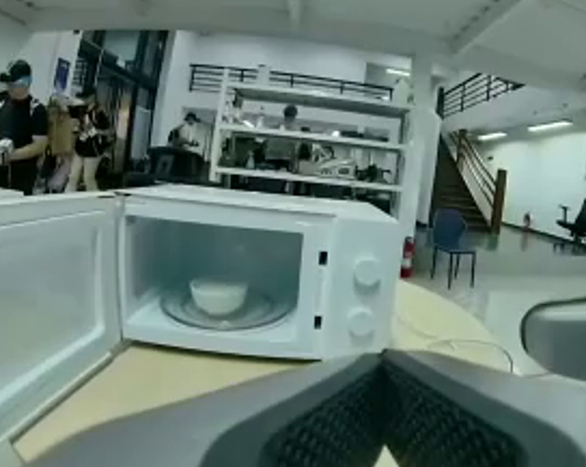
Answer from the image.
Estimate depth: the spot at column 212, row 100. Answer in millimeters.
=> The depth is 5180 mm.
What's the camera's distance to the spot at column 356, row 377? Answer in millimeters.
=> Roughly 90 mm from the viewpoint.
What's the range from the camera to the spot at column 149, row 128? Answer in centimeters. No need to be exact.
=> 548 cm or so.
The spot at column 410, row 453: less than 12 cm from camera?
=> Yep.
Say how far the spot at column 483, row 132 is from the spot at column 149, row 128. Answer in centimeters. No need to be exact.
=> Around 573 cm, point to point.
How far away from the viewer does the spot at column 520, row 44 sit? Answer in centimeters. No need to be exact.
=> Maybe 267 cm.
